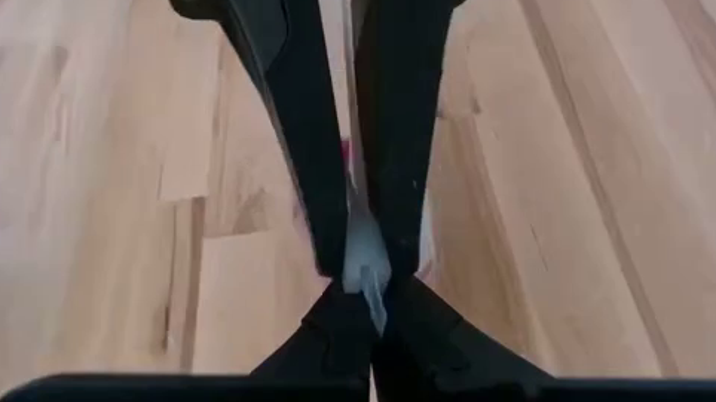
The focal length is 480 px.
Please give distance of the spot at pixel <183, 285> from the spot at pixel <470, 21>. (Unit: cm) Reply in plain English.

That's roughly 26.2cm.

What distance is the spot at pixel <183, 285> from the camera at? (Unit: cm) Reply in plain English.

Depth: 27.6cm.

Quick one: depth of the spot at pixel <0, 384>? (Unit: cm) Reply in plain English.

That's 26.2cm.

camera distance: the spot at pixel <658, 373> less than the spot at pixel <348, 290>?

No

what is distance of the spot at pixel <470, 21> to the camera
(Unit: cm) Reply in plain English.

Its depth is about 34.4cm.

